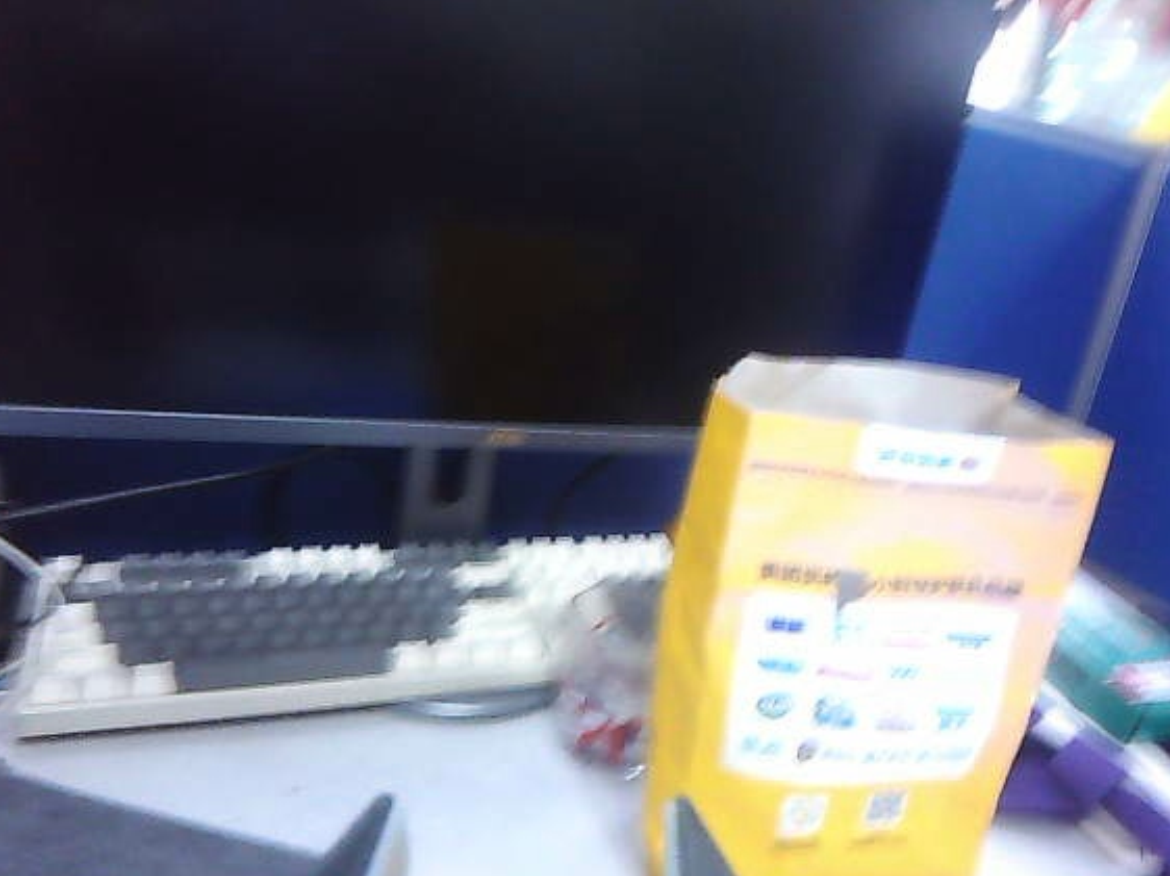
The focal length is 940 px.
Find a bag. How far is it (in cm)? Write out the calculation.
Location: (869, 660)
Endpoints: (660, 608), (1030, 707)
Size in the image = sqrt((1030 - 660)**2 + (707 - 608)**2) = 383 px
True size ~ 16.9 cm
Distance = focal length * true size / size in the image = 940 * 16.9 / 383 = 41.5 cm
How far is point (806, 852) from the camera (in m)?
0.427
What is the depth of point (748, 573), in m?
0.389
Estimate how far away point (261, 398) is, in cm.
52.9
